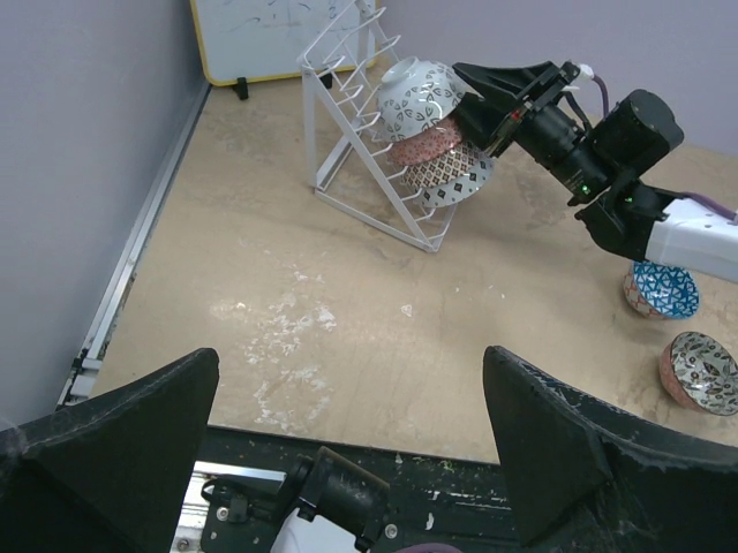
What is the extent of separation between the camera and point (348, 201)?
65.6 cm

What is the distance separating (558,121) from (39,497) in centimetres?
52.2

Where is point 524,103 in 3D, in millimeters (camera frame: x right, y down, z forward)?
(156, -185, 466)

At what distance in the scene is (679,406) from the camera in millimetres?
641

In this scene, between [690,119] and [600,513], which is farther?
[690,119]

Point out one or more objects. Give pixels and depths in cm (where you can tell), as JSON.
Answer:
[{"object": "metal rail", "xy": [127, 265], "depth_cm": 55.3}, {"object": "wood-framed whiteboard", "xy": [265, 35], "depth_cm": 66.7}, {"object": "blue bowl", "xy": [662, 288], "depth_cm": 69.1}, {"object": "red-rimmed bowl", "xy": [700, 371], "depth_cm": 62.6}, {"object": "white wire dish rack", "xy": [352, 127]}]

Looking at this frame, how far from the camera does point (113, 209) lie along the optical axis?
53.2cm

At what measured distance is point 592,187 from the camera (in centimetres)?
48.7

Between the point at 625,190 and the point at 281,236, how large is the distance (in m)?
0.414

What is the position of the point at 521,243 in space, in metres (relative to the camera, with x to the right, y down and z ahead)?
(0.232, -0.058, 0.707)

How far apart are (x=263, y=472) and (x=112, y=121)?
0.418m

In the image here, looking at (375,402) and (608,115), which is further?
(375,402)

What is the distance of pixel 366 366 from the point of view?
551mm

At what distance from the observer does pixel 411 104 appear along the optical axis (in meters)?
0.503

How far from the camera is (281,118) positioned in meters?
0.698

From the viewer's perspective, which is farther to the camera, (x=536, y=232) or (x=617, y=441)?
(x=536, y=232)

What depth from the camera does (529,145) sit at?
500 mm

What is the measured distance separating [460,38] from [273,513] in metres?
0.812
